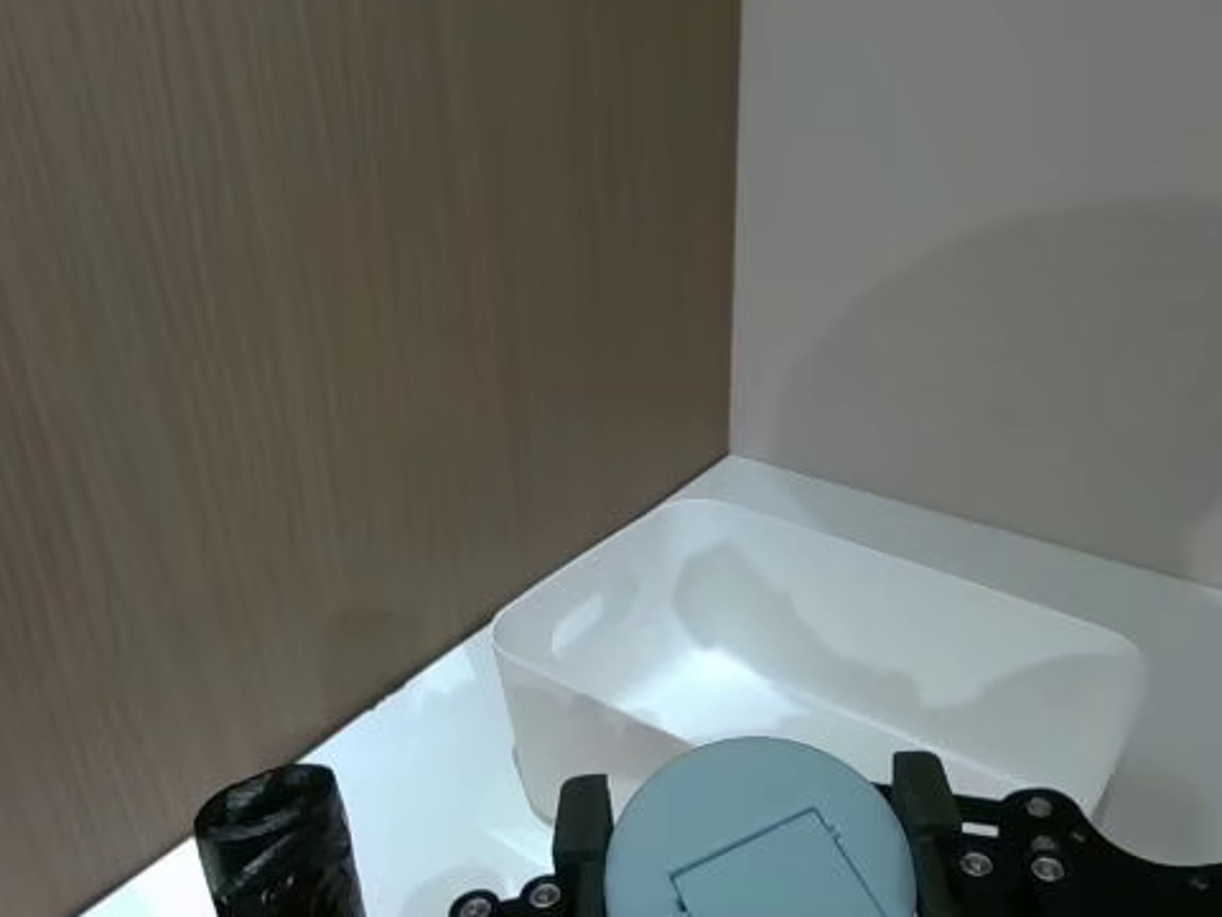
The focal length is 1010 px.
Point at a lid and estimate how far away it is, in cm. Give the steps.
Location: (759, 885)
Edges: (607, 895), (913, 863)
Span in the image = sqrt((913 - 607)^2 + (895 - 863)^2) = 308 px
Physical span: about 5.1 cm
Distance = focal length * physical span / span in the image = 1010 * 5.1 / 308 = 16.7 cm
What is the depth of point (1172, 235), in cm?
67.8
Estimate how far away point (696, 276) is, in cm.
83.1
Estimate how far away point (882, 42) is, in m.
0.733
